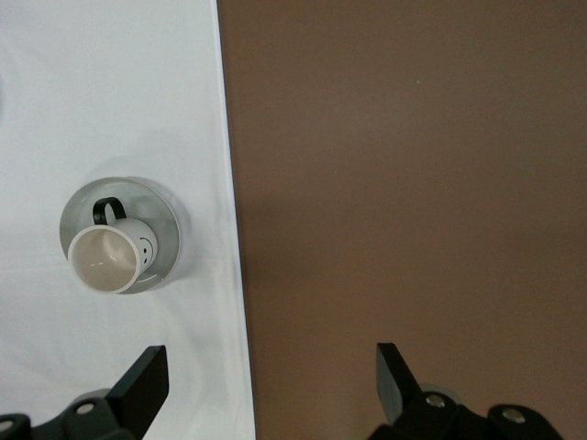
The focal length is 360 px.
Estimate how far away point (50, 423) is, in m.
0.105
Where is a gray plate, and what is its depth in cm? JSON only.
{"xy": [143, 203], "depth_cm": 54.3}
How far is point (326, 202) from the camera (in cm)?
54.5
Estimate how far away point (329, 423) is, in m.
0.613
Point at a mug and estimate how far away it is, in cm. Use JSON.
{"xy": [108, 256], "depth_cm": 55.9}
